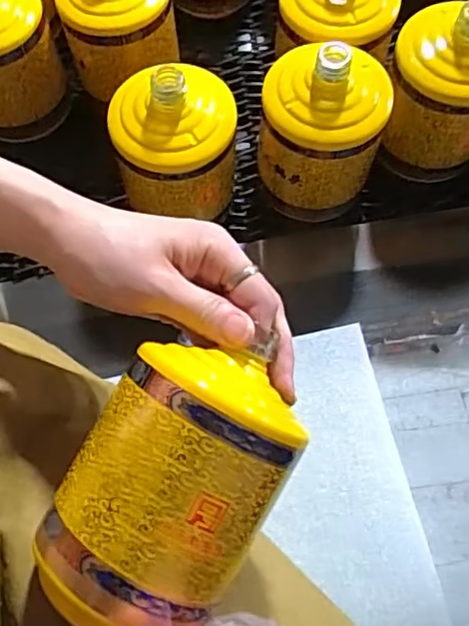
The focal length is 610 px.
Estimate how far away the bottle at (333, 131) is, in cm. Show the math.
Edge pixels: (324, 42), (324, 220)
Actual size ≈ 14.6 cm
Apparent size = 220 - 42 = 178 px
Distance from the camera = focal length × actual size / apparent size = 610 × 14.6 / 178 = 50.0 cm
